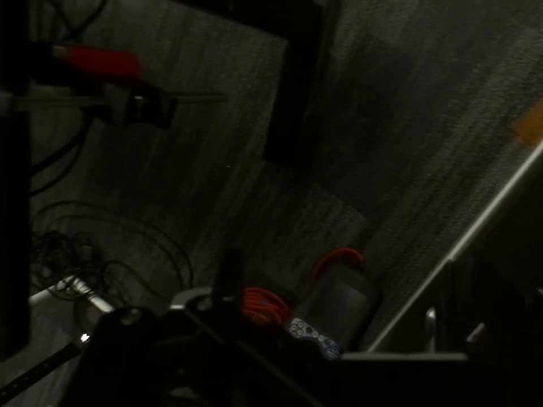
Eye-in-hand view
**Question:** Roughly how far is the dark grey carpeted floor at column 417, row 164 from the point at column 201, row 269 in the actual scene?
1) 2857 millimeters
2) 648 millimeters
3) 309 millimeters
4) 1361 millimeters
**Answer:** 2)

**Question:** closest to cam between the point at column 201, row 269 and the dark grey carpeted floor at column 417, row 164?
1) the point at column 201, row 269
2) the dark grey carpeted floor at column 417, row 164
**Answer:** 2)

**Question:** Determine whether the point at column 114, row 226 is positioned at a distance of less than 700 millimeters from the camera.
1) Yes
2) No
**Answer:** 2)

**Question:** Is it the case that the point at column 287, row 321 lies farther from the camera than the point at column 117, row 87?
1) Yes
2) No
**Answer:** 1)

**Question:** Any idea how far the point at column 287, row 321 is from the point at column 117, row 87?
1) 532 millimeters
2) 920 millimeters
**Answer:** 2)

